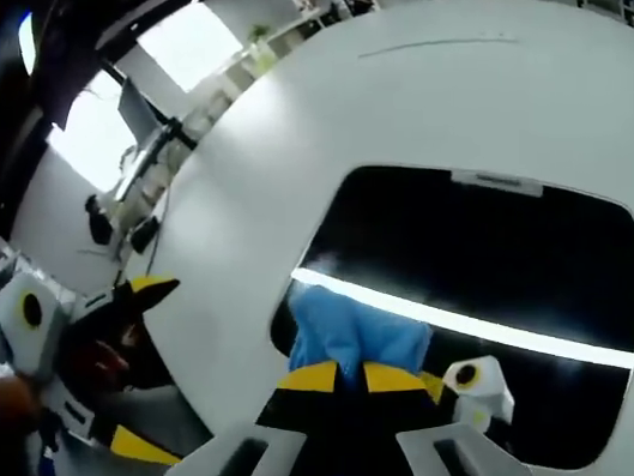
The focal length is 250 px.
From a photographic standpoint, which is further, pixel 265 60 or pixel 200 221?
pixel 265 60

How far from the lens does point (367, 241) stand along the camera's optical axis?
0.546 feet

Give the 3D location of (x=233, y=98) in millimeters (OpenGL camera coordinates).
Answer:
(-1564, 2526, -3931)

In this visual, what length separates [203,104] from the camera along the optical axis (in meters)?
3.829

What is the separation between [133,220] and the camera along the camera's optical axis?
212.6 cm

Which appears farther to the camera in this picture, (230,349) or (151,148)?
(151,148)

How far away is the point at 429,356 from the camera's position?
0.109 metres

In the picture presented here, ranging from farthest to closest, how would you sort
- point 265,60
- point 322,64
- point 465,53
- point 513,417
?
1. point 265,60
2. point 322,64
3. point 465,53
4. point 513,417

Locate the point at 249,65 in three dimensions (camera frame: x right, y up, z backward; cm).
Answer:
(-121.1, 296.3, -350.6)

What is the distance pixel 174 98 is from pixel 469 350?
5.029 metres

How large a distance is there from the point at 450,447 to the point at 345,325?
0.077 meters

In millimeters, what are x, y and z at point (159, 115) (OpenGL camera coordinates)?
(-577, 446, -711)

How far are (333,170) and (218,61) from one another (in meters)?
5.114

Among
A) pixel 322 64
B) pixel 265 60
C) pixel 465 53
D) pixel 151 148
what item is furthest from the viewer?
pixel 265 60

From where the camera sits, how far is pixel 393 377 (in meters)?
0.086

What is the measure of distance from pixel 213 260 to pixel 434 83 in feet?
1.059

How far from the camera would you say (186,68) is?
3.397 meters

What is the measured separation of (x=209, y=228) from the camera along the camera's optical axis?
0.312m

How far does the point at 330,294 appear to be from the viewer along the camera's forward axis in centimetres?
13.2

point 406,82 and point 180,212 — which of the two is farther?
point 180,212

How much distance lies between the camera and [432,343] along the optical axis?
11.2 cm

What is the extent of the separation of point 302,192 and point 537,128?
225 millimetres

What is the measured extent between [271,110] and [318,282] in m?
0.382
